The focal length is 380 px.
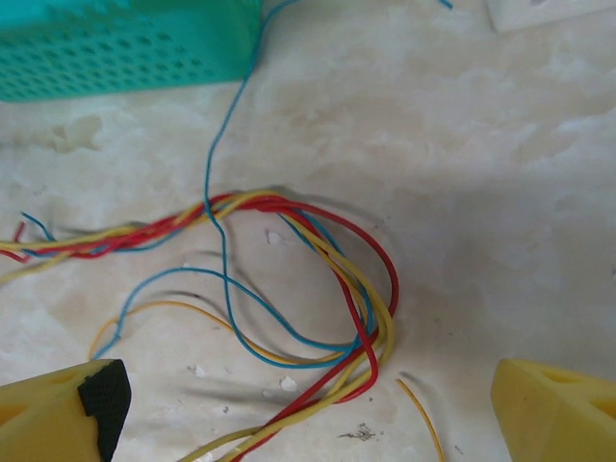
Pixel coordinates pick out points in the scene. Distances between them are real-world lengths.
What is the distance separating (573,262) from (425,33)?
13.7cm

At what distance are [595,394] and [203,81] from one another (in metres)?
0.22

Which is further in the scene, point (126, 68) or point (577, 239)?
point (126, 68)

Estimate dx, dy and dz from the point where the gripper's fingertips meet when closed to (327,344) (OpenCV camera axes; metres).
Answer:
(0.009, 0.016, 0.086)

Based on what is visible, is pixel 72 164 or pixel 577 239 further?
pixel 72 164

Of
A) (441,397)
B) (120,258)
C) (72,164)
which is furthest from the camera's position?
(72,164)

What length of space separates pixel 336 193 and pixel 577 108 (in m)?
0.12

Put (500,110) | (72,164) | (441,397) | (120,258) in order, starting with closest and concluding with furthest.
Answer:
(441,397), (500,110), (120,258), (72,164)

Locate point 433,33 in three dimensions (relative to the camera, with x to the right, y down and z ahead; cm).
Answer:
(6.7, -10.8, 20.2)

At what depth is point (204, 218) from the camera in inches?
8.20

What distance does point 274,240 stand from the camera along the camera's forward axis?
0.649 ft

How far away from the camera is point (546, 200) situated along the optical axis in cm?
16.9

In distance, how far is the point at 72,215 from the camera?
0.773ft

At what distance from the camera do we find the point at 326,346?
17.8 cm

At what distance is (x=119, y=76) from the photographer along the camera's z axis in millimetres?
213

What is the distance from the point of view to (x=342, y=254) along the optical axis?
0.18m

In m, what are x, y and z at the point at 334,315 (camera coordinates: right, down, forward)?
(0.013, 0.038, 0.182)

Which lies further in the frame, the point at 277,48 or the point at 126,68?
the point at 277,48

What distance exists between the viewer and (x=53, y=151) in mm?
252

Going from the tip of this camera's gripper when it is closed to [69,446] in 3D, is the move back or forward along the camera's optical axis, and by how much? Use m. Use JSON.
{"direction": "back", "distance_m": 0.020}

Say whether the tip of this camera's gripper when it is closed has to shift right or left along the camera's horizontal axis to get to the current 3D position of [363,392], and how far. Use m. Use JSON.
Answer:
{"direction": "right", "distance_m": 0.024}

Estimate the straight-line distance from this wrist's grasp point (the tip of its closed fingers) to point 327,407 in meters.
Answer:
0.09

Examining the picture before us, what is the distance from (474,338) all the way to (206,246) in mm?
140

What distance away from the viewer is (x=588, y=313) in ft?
0.51

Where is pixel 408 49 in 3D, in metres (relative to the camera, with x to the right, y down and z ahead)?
(0.054, -0.100, 0.203)

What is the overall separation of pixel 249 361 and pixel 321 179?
9.9 cm

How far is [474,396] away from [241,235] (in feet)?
0.44
